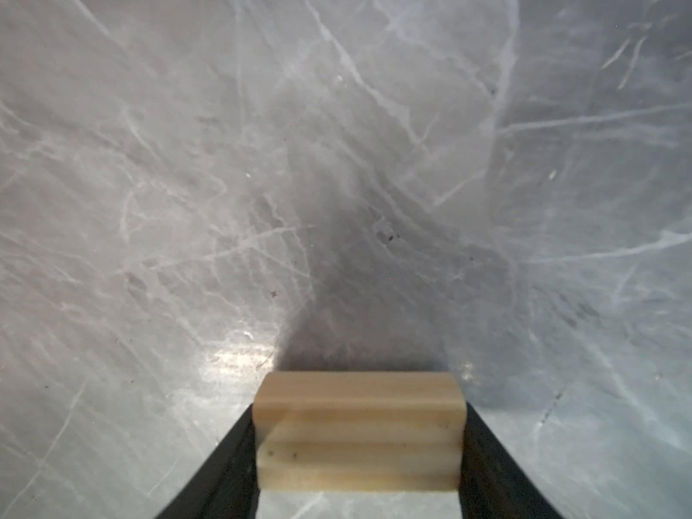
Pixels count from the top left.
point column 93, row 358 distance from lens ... 11.0 cm
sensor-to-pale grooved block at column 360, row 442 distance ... 8.3 cm
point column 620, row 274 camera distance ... 8.9 cm
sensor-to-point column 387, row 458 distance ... 8.4 cm
